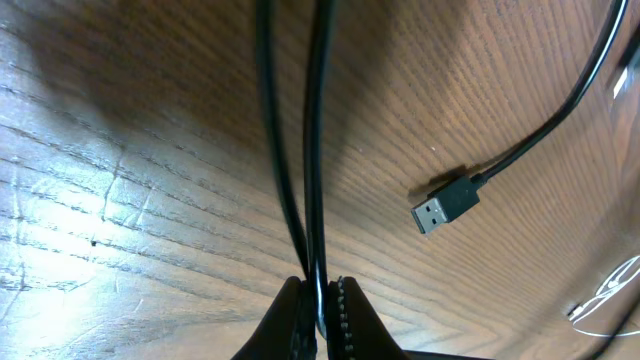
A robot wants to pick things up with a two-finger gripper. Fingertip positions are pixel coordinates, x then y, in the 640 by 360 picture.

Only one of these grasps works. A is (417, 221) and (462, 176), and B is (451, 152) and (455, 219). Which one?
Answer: B

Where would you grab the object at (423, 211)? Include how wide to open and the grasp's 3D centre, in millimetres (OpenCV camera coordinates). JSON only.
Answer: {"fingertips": [[424, 175], [461, 215]], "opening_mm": 48, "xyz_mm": [58, 8, 153]}

